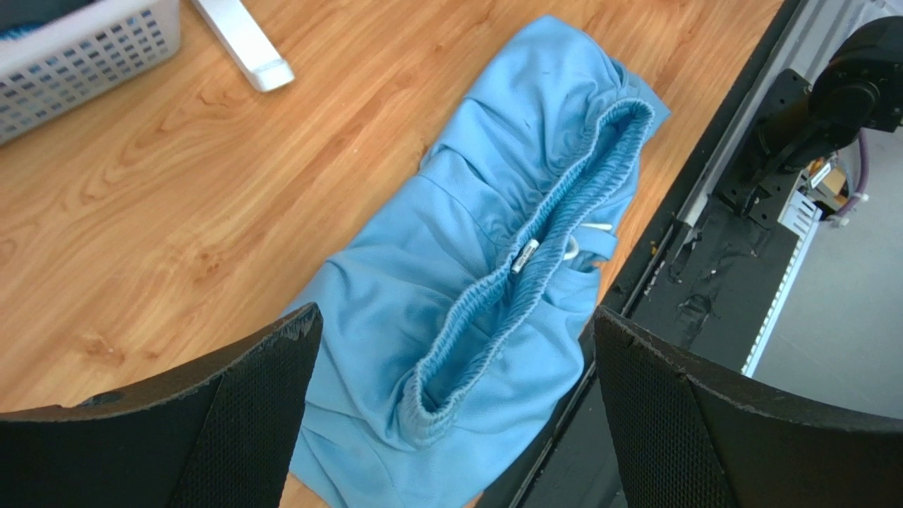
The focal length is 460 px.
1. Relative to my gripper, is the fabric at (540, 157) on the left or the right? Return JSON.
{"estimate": "right"}
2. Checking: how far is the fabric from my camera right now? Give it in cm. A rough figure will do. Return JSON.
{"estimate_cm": 40}
